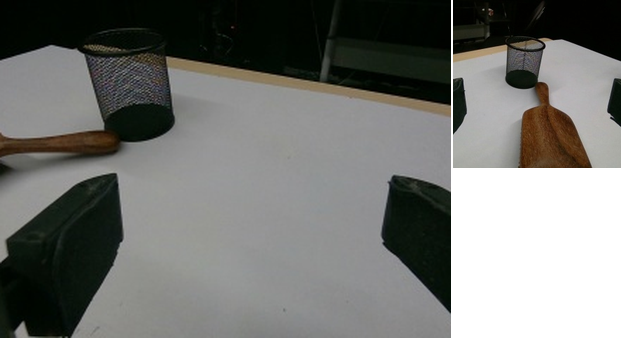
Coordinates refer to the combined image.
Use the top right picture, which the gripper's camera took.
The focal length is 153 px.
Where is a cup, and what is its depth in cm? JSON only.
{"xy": [525, 61], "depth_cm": 32.2}
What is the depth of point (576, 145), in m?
0.19
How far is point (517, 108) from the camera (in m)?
0.30
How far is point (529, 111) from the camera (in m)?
0.25
